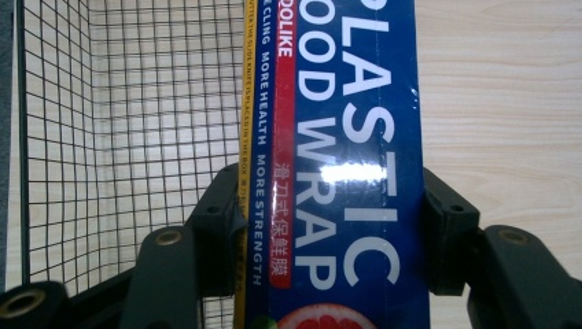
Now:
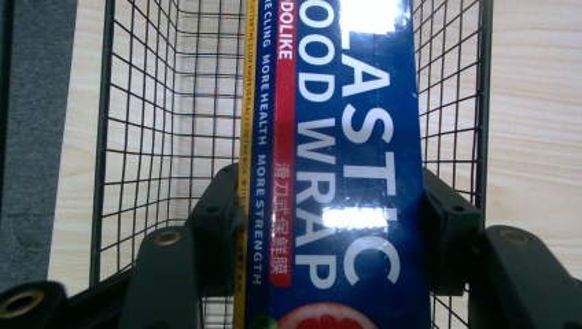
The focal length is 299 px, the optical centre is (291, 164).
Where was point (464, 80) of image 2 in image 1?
hidden
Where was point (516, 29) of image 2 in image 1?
hidden
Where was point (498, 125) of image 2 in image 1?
hidden
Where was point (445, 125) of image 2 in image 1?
hidden
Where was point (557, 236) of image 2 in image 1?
hidden
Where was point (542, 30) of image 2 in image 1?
hidden
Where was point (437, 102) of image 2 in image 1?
hidden
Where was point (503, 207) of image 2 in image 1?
hidden
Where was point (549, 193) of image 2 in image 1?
hidden
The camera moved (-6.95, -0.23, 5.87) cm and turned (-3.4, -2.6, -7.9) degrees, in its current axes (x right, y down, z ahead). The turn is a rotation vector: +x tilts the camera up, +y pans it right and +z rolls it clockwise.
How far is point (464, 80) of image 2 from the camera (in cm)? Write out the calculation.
Same point in image 1: hidden, so can't triangulate
Depth by eye: about 19.7 cm
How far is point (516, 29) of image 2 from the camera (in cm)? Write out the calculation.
Same point in image 1: hidden, so can't triangulate
Depth by eye: about 19.9 cm
